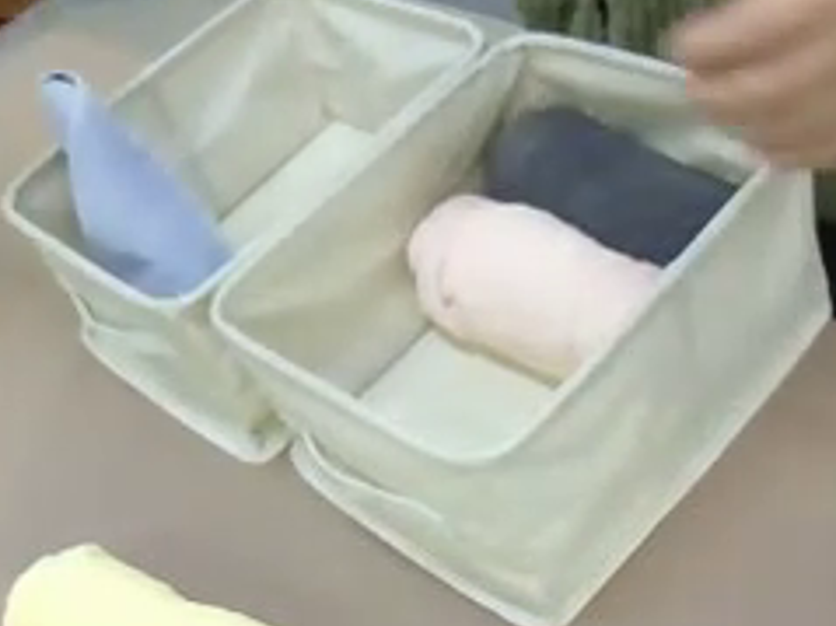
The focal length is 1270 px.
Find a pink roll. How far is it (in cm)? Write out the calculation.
Location: (515, 285)
Opposite edges: (490, 352), (554, 220)
Size in pixels = √((554 - 490)² + (352 - 220)²) = 147 px
Physical size ≈ 8.5 cm
Depth = focal length × physical size / size in pixels = 1270 × 8.5 / 147 = 73.4 cm
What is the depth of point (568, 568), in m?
0.63
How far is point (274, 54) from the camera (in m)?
0.91
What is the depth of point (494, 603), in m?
0.66
